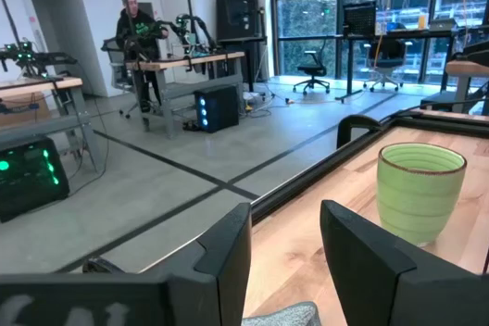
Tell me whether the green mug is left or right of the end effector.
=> Right.
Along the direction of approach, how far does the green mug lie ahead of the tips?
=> 0.179 meters.
